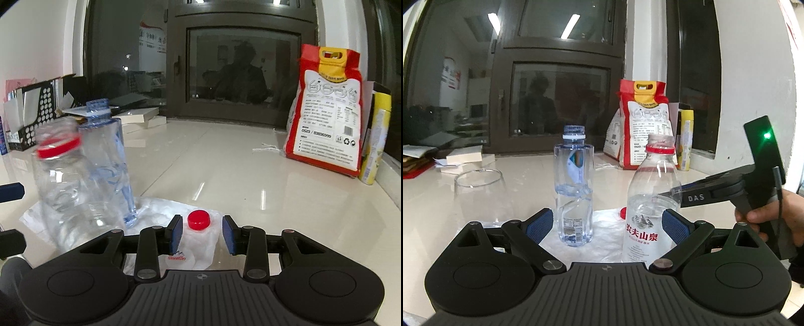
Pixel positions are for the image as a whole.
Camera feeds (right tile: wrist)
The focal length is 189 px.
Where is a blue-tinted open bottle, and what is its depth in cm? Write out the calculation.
Location: (574, 190)
Opposite edges: (554, 186), (592, 186)
Apparent size = 592 - 554 = 38 px
True size ≈ 5.3 cm
Distance = focal length · true size / apparent size = 189 · 5.3 / 38 = 26.4 cm
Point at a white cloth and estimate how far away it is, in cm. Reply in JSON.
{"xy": [608, 231], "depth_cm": 30.7}
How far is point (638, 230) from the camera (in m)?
0.185
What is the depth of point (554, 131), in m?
0.934
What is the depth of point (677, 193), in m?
0.180
